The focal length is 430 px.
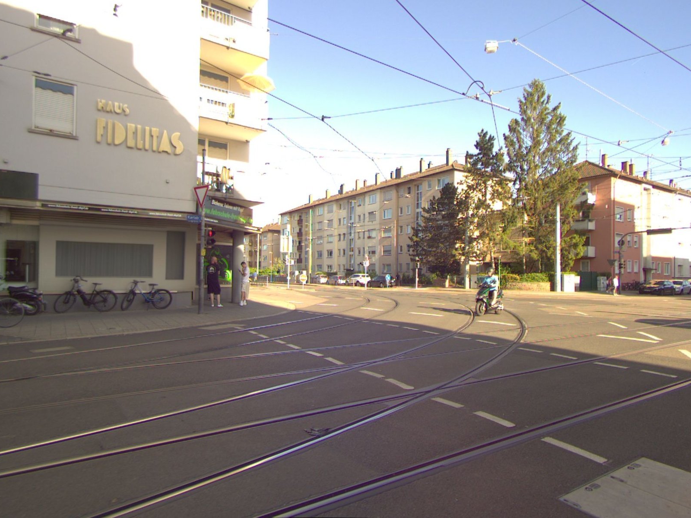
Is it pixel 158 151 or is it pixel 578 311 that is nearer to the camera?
pixel 158 151

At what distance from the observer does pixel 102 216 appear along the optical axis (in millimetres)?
13910

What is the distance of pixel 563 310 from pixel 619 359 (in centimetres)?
920

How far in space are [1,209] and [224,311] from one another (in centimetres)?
680

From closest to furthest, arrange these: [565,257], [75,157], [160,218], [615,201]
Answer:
[75,157] → [160,218] → [565,257] → [615,201]

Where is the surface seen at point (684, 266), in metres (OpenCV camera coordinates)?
(44.89, 0.92, 58.87)

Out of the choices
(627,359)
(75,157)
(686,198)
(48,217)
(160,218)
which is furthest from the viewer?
(686,198)

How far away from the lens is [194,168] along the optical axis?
14.1m

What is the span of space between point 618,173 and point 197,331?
52860 mm

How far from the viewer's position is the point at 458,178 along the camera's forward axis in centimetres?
4732

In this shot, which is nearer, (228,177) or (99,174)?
(99,174)

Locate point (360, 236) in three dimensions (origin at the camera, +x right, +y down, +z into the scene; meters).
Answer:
(2.53, -3.69, 73.46)

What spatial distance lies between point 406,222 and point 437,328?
180ft

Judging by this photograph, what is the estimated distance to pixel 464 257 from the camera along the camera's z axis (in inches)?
1832

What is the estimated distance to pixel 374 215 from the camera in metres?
69.5

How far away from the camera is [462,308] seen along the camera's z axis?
52.1ft

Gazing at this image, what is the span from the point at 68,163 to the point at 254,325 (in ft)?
24.5

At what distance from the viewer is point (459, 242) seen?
47.8 m

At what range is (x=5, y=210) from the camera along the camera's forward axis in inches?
457

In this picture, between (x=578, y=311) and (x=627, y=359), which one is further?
(x=578, y=311)

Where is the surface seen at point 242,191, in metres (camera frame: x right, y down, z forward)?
(-3.95, -2.47, 16.03)

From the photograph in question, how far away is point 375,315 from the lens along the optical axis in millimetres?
12840

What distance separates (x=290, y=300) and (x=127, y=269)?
7.39 metres
